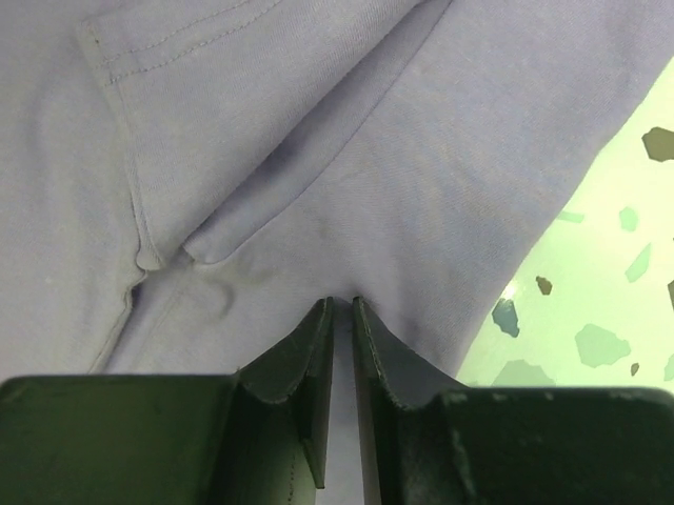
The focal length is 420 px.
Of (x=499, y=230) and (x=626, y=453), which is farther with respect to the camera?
(x=499, y=230)

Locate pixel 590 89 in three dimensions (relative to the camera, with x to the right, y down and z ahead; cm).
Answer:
(7.9, -5.5, 13.2)

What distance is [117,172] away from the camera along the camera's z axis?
0.426 ft

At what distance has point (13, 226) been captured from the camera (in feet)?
0.465

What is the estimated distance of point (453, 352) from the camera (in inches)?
5.90

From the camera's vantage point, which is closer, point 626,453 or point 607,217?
point 626,453

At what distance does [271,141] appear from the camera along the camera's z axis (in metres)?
0.120

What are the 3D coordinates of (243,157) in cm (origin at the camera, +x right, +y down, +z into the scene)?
(-2.9, -3.0, 12.0)

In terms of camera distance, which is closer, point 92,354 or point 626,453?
point 626,453

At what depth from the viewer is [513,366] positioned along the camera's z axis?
0.156 metres

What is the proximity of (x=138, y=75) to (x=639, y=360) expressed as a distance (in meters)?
0.202

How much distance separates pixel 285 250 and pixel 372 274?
31 millimetres

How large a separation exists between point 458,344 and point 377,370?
73 millimetres

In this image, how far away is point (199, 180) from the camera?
0.120 metres

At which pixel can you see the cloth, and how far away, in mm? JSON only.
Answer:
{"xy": [399, 159], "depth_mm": 137}

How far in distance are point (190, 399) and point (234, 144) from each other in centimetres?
9.7

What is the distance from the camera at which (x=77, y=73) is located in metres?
0.130

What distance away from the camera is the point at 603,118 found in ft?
0.437
